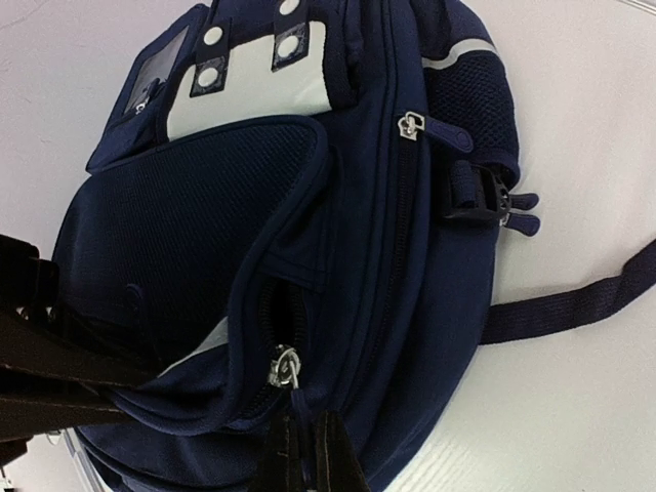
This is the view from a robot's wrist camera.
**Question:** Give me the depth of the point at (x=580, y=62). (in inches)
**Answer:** That's 8.2 inches.

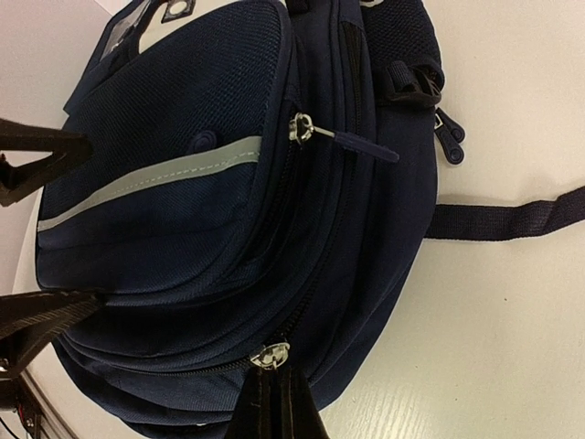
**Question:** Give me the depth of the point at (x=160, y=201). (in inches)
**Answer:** That's 4.8 inches.

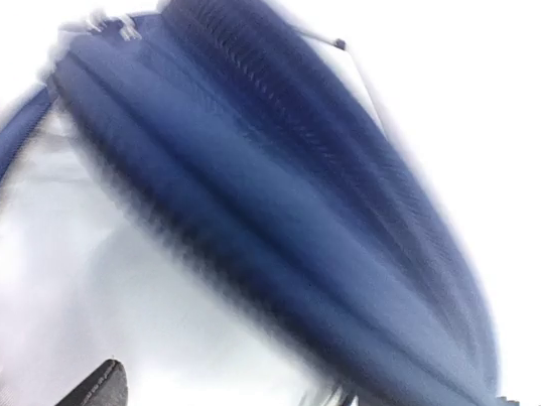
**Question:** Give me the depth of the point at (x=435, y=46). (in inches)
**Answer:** That's 23.9 inches.

